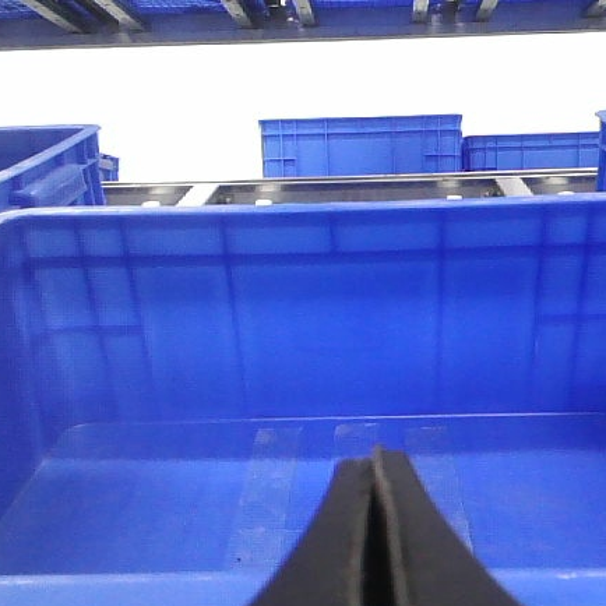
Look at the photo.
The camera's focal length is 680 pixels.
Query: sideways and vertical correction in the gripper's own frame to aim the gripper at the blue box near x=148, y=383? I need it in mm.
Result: Shift 147mm to the left and 134mm down.
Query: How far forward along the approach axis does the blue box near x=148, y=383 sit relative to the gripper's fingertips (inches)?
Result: 12.9in more.
